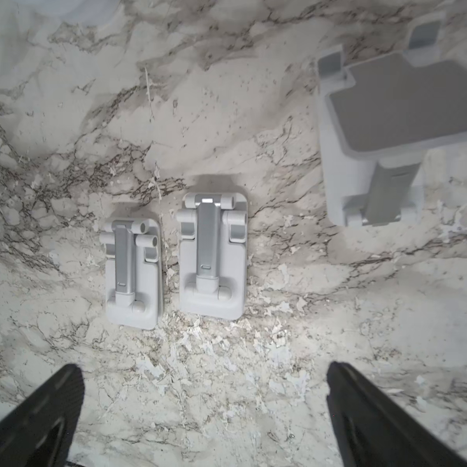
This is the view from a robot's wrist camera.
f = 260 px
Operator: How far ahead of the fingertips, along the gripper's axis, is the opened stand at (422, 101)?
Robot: The gripper's remaining advance to be level with the opened stand at (422, 101) is 76 mm.
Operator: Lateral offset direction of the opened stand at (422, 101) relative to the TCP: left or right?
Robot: The lateral correction needed for the opened stand at (422, 101) is to the right.
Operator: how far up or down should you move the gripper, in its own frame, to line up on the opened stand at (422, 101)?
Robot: To bring the jaws onto the opened stand at (422, 101) vertically in the wrist view, the gripper should travel 84 mm up.
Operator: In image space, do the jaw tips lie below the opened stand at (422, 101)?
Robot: Yes.
